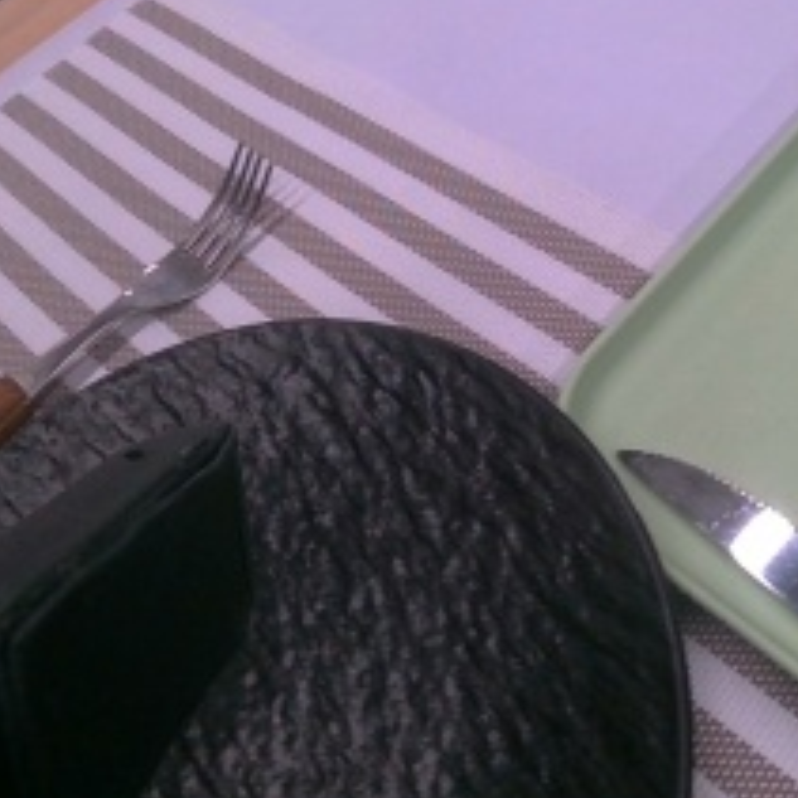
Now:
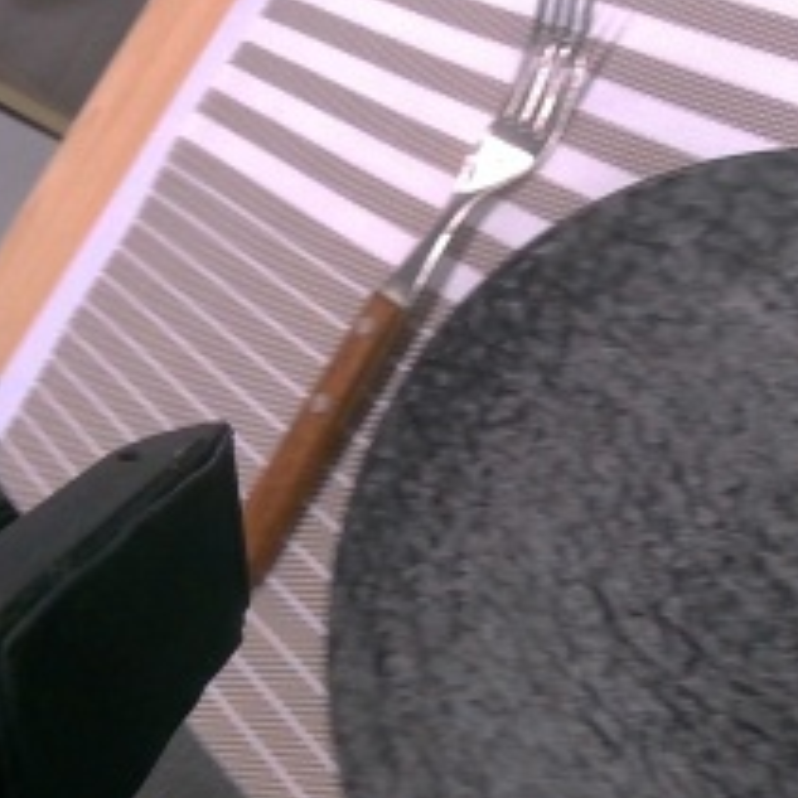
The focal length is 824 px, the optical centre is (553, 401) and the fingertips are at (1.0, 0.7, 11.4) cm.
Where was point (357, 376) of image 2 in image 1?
out of view
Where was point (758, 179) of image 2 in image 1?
[350, 342]
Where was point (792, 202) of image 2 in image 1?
[368, 365]
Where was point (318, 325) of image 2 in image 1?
out of view
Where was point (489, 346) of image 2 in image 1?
[84, 442]
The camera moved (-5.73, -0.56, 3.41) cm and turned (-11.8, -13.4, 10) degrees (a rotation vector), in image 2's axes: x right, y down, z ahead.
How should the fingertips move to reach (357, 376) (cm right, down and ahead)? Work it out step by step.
Same point in image 1: out of view, so can't triangulate
Estimated depth: about 24.1 cm
Right of the camera = (x - centre x) * depth / focal length = (357 - 553) * 24.1 / 824 = -5.7 cm
Down from the camera = (y - centre y) * depth / focal length = (376 - 401) * 24.1 / 824 = -0.7 cm
Offset = (right, down, depth) - fingertips = (-5.7, -0.7, 24.1) - (1.0, 0.7, 11.4) = (-6.7, -1.4, 12.7) cm
Between the fingers? no
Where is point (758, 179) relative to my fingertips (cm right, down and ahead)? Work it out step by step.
Same point in image 1: (350, 342)
Lens distortion: small
Corrected for the turn = (350, 342) rotated by (11.8, 13.4, -10) degrees = (521, 191)
Shift in x = 521 - 758 = -237 px
Pixels from centre = 521 - 553 = -32 px
Depth = (focal length * move right - pixels from centre * move ahead) / shift = (824 * (-5.73) - (-32) * 3.41) / (-237) = (-4721.52 - (-109.12)) / (-237) = -4612.4 / (-237) = 19.5 cm
Right of the camera = (x - centre x) * depth / focal length = (758 - 553) * 19.5 / 824 = 4.9 cm
Down from the camera = (y - centre y) * depth / focal length = (179 - 401) * 19.5 / 824 = -5.3 cm
Offset = (right, down, depth) - fingertips = (4.9, -5.3, 19.5) - (1.0, 0.7, 11.4) = (3.9, -6.0, 8.1) cm
Between the fingers? no
